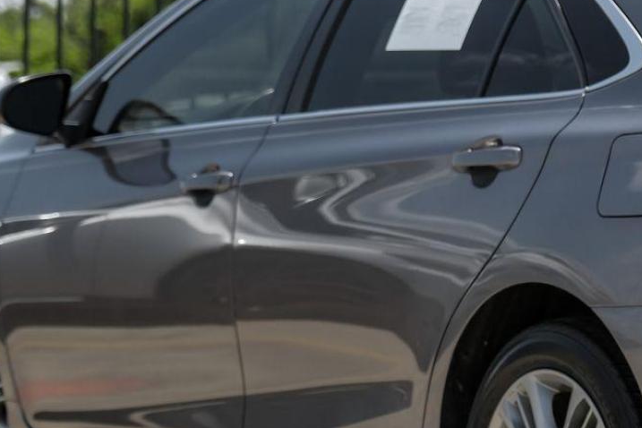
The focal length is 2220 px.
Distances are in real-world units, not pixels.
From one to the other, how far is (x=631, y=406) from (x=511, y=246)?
0.45 m

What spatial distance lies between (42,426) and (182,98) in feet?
3.30

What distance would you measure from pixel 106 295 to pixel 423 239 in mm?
1327

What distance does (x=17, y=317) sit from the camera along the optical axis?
6.18m

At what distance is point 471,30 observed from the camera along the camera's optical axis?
494cm

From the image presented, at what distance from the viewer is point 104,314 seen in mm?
5827

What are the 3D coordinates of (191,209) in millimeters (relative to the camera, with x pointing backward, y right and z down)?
(-5540, -323, -12)

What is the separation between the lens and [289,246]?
16.9 ft

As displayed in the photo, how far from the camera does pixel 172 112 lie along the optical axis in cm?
594

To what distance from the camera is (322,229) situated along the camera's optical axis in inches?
199

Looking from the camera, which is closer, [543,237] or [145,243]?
[543,237]

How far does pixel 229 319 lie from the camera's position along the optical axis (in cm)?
535

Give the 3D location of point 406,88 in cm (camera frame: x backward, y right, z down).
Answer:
(-506, 20, -29)

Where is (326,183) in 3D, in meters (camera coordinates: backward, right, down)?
(-5.10, 0.01, -0.07)

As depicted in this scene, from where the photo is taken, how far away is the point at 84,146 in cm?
612

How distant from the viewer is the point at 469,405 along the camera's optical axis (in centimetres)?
480

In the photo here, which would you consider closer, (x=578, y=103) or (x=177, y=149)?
(x=578, y=103)

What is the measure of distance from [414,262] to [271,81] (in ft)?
3.15

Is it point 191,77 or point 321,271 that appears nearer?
point 321,271

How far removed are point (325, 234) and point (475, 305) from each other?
573 millimetres

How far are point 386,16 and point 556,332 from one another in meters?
1.16
